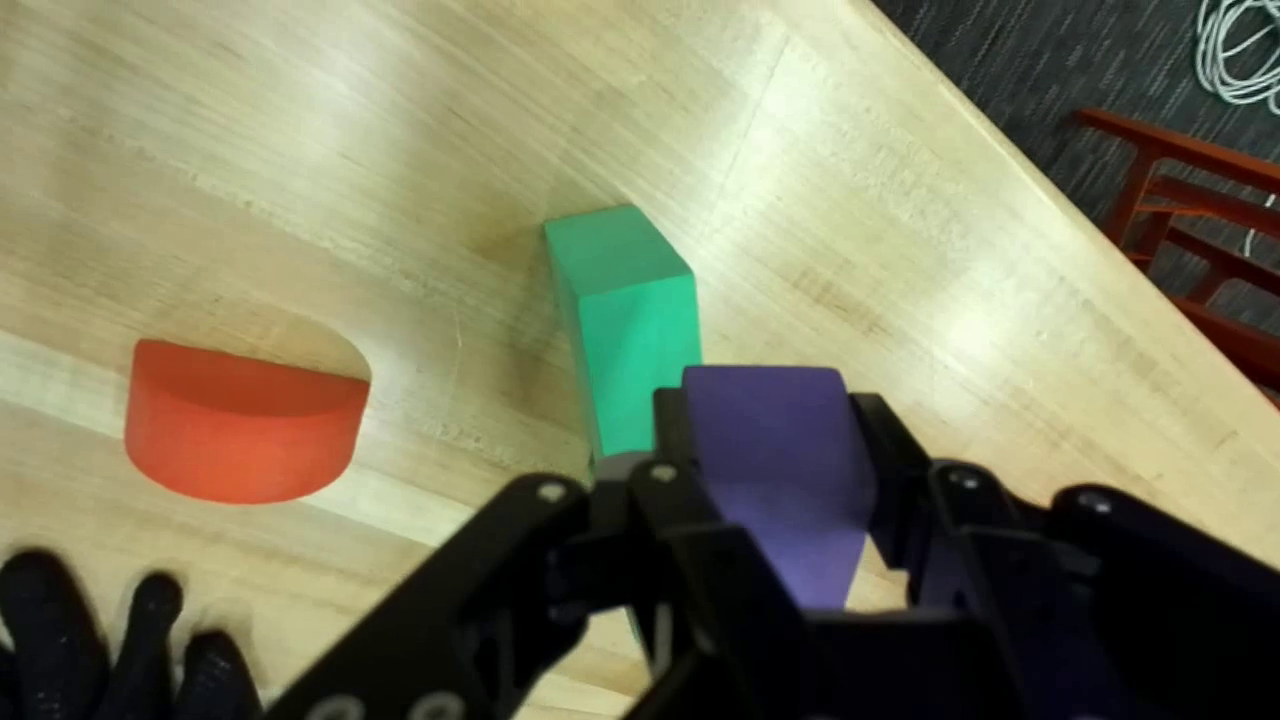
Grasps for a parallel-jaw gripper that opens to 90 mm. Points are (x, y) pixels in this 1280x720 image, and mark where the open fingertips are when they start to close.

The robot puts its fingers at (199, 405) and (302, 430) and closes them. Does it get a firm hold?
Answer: No

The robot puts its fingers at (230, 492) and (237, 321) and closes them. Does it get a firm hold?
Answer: Yes

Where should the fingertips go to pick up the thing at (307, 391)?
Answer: [[114, 369], [366, 452]]

